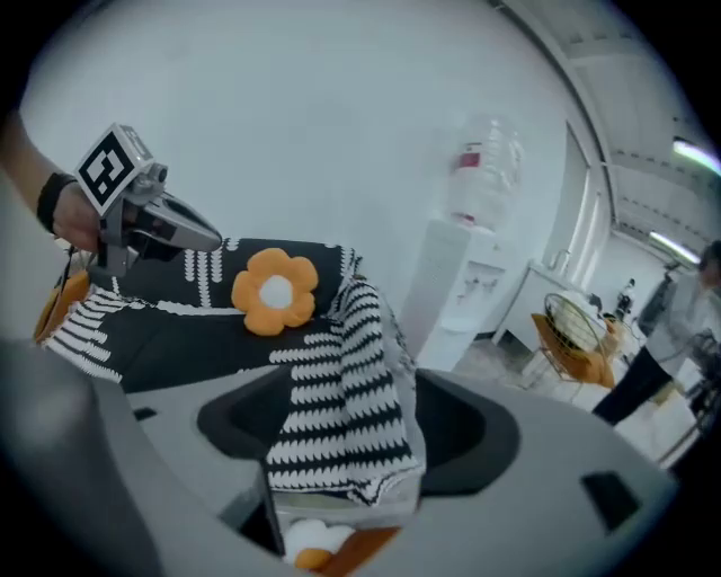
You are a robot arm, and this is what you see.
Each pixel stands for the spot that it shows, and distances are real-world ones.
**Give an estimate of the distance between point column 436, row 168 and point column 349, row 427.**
38.5 in

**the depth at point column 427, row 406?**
2.9 in

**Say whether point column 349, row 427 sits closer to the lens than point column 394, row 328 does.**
yep

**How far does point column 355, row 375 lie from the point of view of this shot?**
14.9 in

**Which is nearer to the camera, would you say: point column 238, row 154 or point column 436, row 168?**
point column 238, row 154

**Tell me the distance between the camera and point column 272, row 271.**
22.8 in

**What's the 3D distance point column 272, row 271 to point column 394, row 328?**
17.7 in

